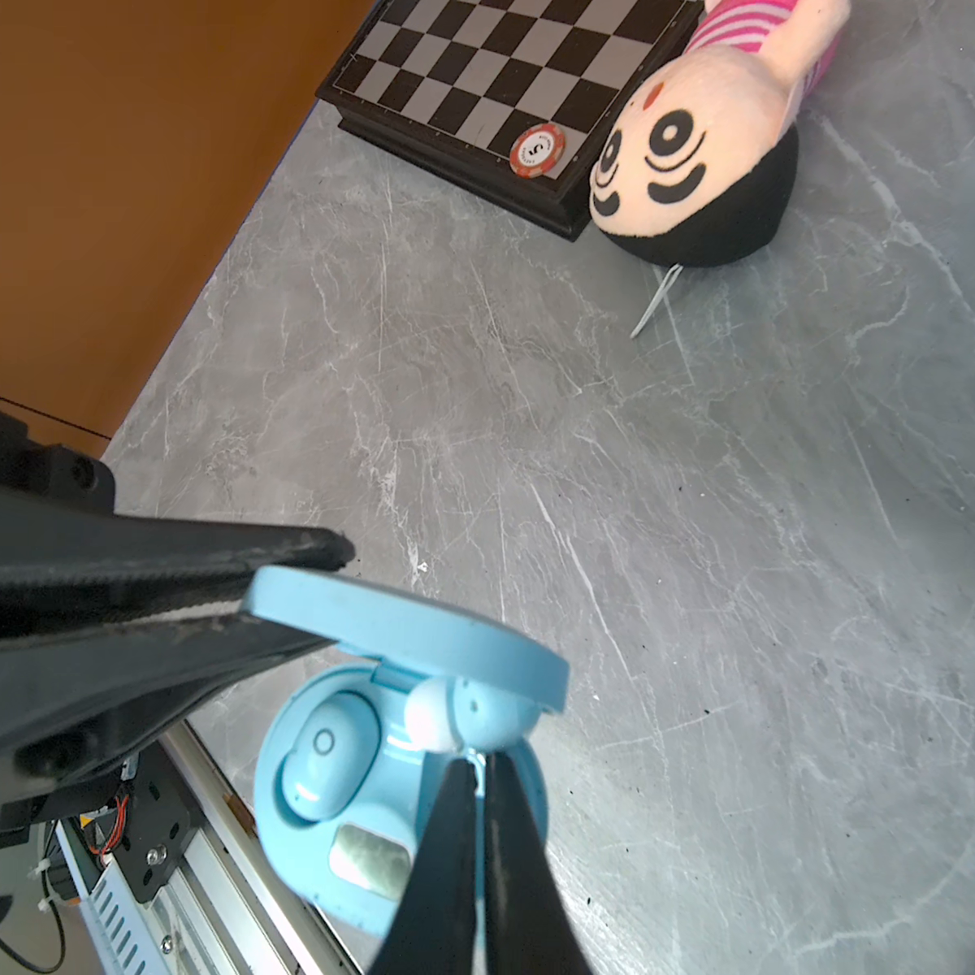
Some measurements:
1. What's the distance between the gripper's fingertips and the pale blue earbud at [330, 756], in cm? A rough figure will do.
Around 3 centimetres to the pale blue earbud at [330, 756].
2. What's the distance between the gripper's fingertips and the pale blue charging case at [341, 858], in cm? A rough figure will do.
Around 3 centimetres to the pale blue charging case at [341, 858].
